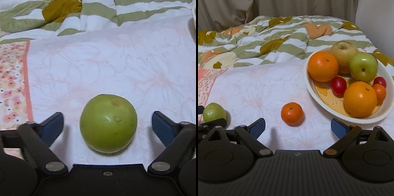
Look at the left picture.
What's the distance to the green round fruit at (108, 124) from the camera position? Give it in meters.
roughly 0.140 meters
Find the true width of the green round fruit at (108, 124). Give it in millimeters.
roughly 50 millimeters
